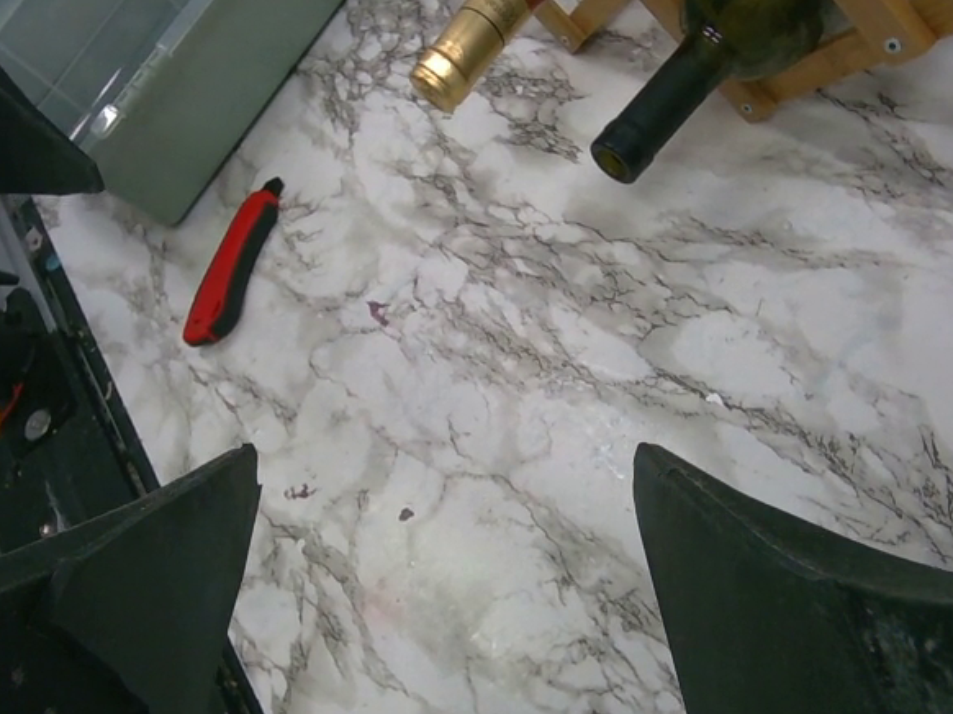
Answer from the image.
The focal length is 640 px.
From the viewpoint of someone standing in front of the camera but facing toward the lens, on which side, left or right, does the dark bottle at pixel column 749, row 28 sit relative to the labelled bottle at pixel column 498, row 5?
left
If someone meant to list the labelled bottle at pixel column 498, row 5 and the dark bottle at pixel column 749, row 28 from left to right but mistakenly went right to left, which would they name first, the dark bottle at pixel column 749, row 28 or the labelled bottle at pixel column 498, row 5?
the dark bottle
